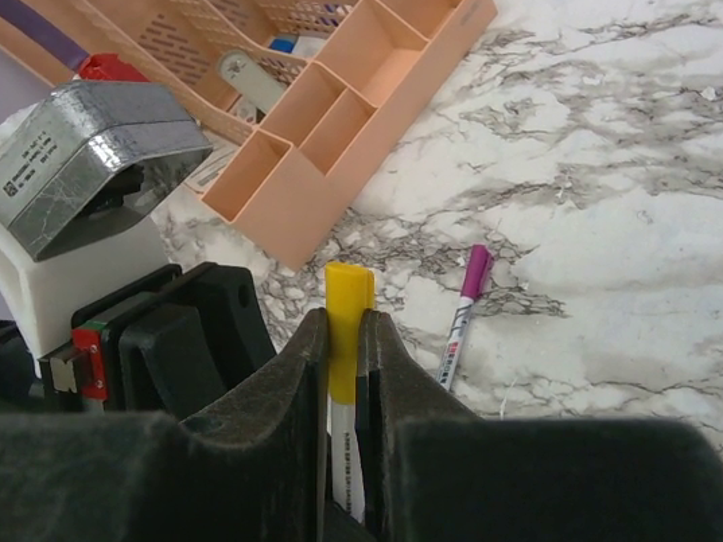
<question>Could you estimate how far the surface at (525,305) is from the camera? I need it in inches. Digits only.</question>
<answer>14.0</answer>
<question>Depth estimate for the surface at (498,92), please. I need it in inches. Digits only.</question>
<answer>18.1</answer>
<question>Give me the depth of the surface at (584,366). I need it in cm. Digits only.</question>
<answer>31.6</answer>
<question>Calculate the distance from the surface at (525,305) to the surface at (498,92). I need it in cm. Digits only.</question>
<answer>20.9</answer>
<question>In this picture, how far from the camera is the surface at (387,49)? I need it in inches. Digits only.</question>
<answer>20.3</answer>
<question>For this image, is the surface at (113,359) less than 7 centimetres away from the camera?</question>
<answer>No.</answer>
